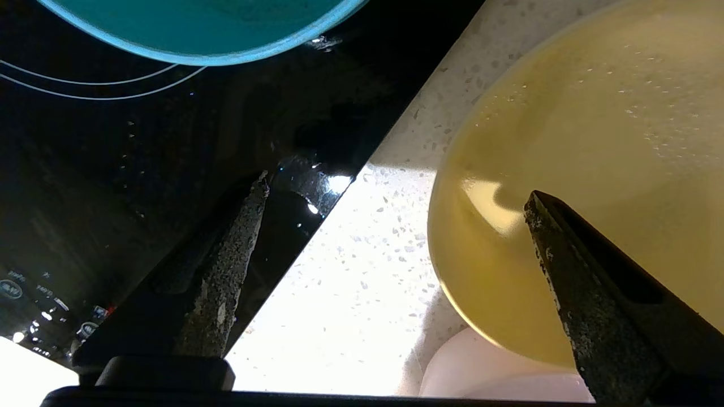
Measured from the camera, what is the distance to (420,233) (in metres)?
0.16

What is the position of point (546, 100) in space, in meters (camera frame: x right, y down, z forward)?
(0.065, -0.038, 0.131)

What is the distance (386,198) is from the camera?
15.6 centimetres

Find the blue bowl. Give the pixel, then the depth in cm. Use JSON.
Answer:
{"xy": [198, 28], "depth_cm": 9.5}

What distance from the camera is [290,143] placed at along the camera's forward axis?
14.7cm

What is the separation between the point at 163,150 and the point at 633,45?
0.18 meters

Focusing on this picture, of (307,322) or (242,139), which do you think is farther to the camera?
(307,322)

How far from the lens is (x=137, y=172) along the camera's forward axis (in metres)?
0.16

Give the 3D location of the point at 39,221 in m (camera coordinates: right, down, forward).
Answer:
(-0.155, 0.007, 0.175)

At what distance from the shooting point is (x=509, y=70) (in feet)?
0.40

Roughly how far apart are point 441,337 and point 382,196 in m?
0.09

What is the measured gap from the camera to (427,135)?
0.467ft

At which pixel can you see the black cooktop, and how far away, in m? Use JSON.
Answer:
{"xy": [113, 170], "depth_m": 0.159}

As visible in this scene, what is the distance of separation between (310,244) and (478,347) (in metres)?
0.09

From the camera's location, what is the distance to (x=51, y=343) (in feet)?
0.70

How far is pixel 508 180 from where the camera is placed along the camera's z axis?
147 millimetres

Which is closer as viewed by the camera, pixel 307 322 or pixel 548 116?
pixel 548 116

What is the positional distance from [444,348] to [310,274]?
0.254 ft
